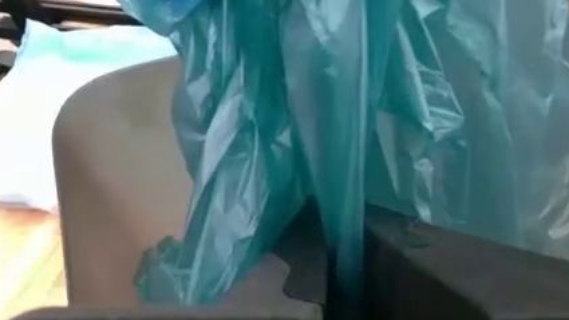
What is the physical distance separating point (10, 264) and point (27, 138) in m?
0.146

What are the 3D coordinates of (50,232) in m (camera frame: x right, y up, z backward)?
(-0.206, -0.063, -0.381)

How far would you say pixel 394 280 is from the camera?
0.065 m

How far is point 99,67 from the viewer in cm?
50.8

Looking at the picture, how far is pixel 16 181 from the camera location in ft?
1.372

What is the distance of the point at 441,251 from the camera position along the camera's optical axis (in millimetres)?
62

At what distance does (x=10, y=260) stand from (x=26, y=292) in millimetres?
38

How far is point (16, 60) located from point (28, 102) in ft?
0.238

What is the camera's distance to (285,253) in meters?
0.073

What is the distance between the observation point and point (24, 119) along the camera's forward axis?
1.533 feet

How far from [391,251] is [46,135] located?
0.472 meters

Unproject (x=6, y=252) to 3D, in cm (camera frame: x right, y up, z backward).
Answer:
(-23.9, -7.9, -37.2)

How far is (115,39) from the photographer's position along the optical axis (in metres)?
0.498

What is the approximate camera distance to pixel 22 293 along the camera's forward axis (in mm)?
347

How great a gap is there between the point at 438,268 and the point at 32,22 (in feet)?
1.957

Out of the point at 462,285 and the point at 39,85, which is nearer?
the point at 462,285

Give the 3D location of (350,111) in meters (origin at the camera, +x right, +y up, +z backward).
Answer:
(0.012, 0.009, -0.079)

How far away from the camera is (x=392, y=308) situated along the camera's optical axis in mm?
58
